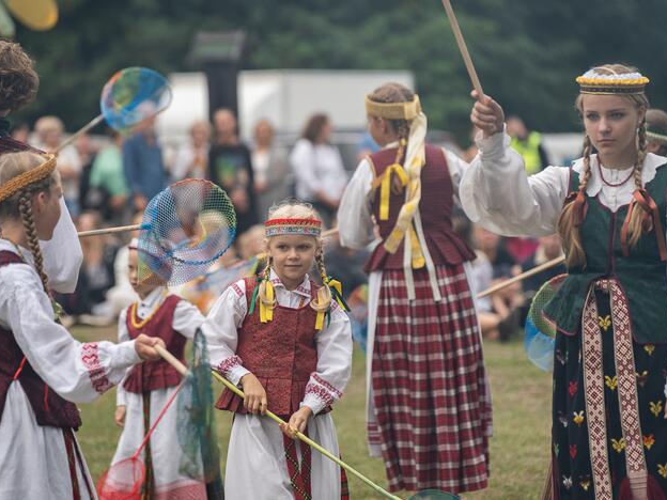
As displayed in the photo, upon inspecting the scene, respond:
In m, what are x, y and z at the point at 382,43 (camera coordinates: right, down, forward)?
(0.93, -3.95, 58.26)

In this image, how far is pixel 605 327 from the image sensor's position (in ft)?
34.4

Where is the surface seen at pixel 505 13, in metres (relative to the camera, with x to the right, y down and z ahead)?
(3.39, -4.68, 60.27)

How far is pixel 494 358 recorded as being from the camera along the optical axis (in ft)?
77.7

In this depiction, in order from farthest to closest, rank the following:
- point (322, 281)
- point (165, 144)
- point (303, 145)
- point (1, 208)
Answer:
point (165, 144)
point (303, 145)
point (322, 281)
point (1, 208)

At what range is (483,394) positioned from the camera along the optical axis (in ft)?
49.4

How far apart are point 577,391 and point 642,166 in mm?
818

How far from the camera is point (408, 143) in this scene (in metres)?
15.1

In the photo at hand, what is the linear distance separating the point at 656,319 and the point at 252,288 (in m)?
1.83

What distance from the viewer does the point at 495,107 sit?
33.1ft

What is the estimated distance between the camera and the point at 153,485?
12933 mm

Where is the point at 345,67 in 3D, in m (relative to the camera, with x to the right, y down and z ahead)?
(0.23, -3.47, 57.94)

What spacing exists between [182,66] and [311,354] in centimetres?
4846

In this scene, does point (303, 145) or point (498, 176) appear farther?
point (303, 145)

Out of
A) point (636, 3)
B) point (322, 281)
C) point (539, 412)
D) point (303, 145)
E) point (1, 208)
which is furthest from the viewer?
point (636, 3)

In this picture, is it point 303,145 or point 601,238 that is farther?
point 303,145

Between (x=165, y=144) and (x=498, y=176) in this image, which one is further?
(x=165, y=144)

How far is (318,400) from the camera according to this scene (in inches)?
442

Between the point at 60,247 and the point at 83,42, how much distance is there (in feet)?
163

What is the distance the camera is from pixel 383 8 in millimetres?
60445

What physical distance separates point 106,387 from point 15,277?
0.43 meters

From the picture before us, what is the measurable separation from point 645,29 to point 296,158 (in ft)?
80.2

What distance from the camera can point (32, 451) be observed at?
9.28m
